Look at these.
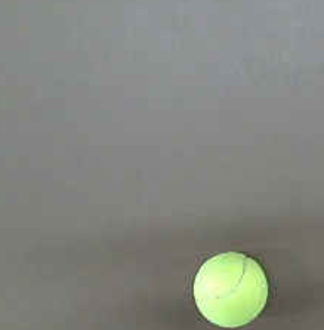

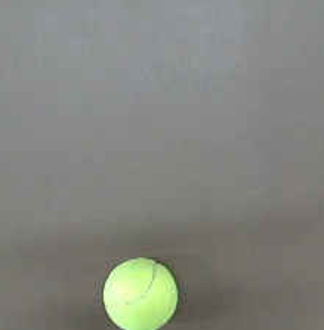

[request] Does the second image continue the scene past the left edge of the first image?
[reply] no
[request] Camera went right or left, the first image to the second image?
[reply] right
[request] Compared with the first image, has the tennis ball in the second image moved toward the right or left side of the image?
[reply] left
